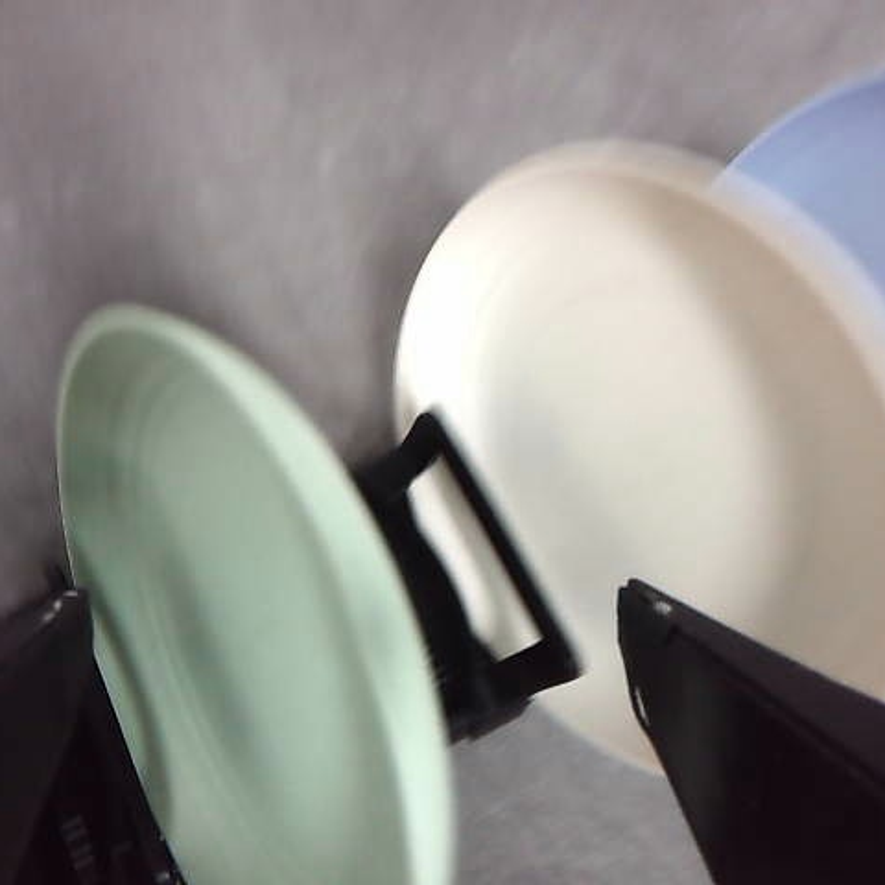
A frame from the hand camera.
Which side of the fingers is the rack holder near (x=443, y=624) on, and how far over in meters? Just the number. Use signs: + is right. 0.035
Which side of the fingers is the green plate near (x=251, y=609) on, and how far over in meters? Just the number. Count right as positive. -0.030
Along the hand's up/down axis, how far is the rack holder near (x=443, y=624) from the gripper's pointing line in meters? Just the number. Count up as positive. -0.112
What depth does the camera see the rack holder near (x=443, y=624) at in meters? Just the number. 0.333
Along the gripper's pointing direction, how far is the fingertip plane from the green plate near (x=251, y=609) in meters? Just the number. 0.093
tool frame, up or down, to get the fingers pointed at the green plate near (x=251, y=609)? down
